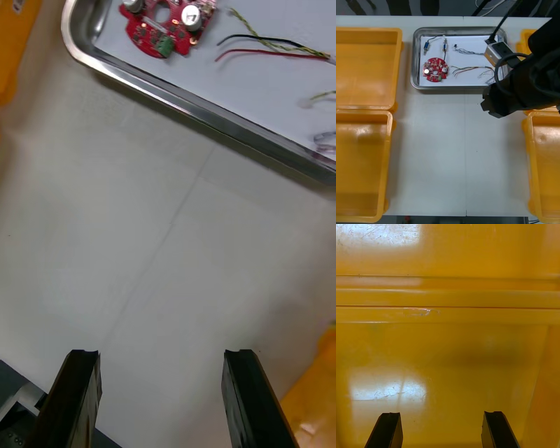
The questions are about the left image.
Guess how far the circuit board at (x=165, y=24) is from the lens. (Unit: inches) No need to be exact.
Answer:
10 inches
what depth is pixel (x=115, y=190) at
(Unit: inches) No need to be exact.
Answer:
12 inches
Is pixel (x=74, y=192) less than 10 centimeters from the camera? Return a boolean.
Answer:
false
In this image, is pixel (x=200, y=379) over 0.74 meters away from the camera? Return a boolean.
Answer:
false
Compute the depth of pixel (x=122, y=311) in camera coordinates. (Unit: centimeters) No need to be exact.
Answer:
32 centimeters
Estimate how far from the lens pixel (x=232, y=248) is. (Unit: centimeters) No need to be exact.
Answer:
28 centimeters
